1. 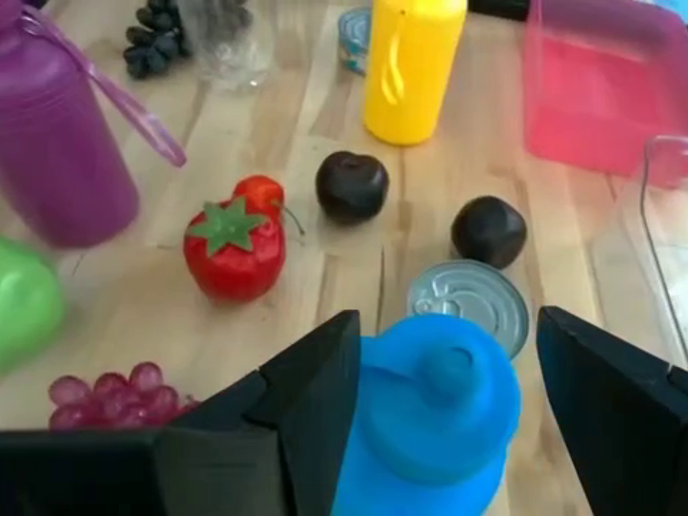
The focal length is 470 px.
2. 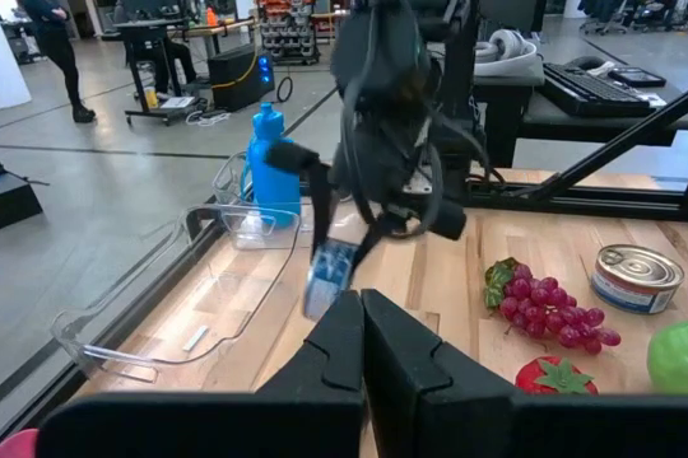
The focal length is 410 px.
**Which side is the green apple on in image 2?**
right

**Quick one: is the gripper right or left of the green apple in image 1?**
right

